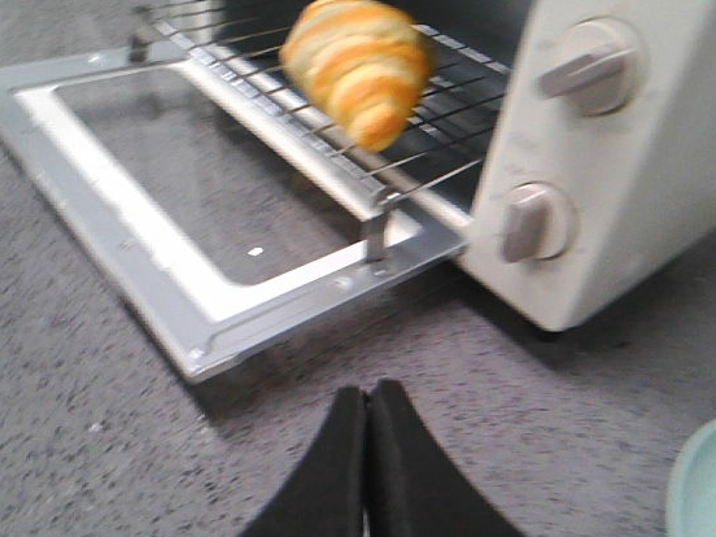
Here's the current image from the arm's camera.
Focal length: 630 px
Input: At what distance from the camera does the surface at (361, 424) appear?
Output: Approximately 0.096 meters.
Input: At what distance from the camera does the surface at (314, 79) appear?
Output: Approximately 0.331 meters.
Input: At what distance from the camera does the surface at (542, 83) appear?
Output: Approximately 0.246 meters.
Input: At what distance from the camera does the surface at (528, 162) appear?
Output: Approximately 0.283 meters.
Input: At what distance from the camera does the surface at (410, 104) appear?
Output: Approximately 0.328 meters.
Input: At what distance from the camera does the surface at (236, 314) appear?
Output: Approximately 0.274 meters.
